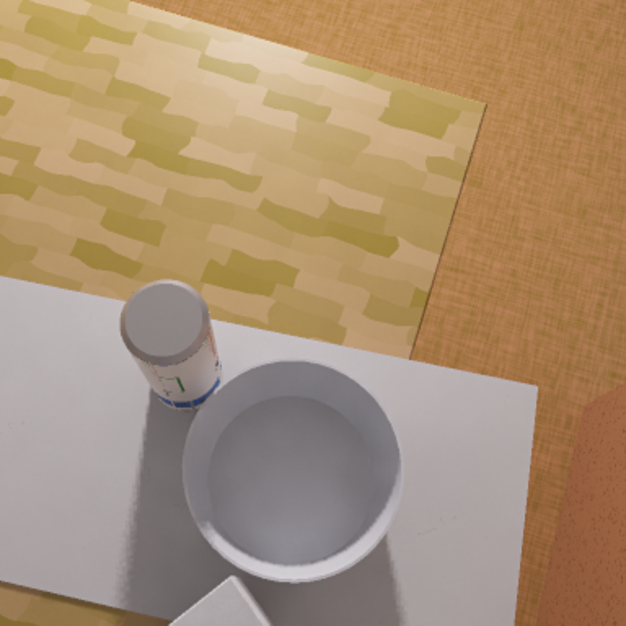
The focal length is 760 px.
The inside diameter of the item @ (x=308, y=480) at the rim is 136 millimetres.
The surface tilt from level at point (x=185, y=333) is 0 deg.
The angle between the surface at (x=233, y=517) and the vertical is 90 deg.
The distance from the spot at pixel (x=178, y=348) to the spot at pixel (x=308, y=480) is 160 millimetres.
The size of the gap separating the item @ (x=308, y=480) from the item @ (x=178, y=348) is 10 millimetres.
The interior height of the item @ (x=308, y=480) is 61 millimetres.
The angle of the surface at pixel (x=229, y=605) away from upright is 90 deg.
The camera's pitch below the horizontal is 70 deg.
